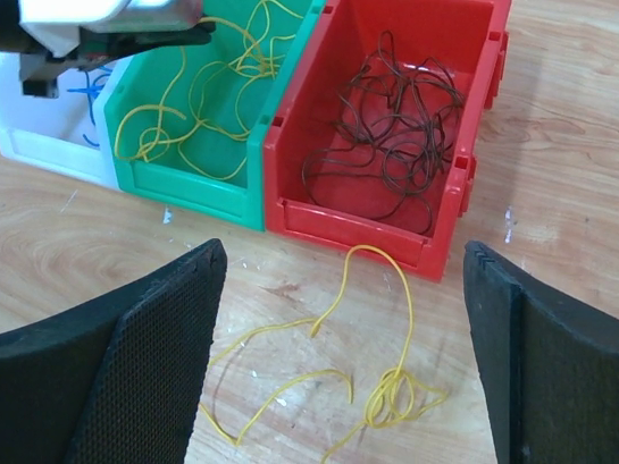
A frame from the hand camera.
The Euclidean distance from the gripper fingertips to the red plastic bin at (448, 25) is 23.7 cm.
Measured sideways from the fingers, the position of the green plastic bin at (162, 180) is 13.5 cm to the left.
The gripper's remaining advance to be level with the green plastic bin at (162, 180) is 14.2 cm.
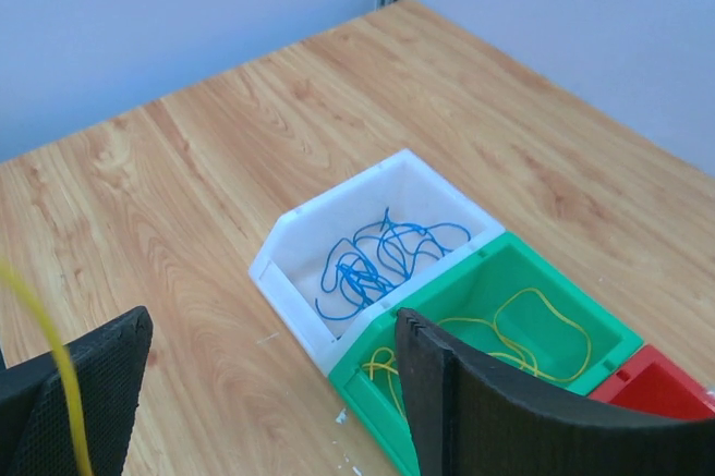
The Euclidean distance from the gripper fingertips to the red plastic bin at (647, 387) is 30.8 cm.
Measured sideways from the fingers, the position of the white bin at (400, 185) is 10.8 cm to the right.
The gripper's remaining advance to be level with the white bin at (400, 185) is 26.0 cm.
